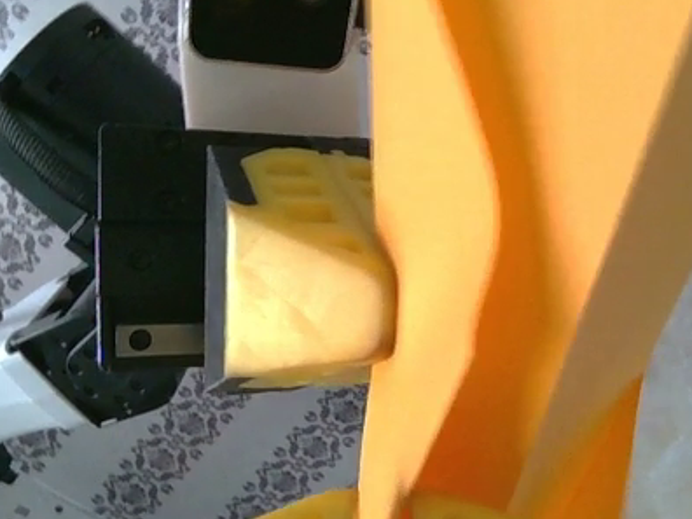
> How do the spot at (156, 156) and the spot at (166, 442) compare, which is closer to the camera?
the spot at (156, 156)
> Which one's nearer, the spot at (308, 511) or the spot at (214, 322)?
the spot at (308, 511)
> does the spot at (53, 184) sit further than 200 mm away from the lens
yes
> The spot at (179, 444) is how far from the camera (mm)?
808 mm
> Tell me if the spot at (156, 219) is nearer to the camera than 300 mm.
yes
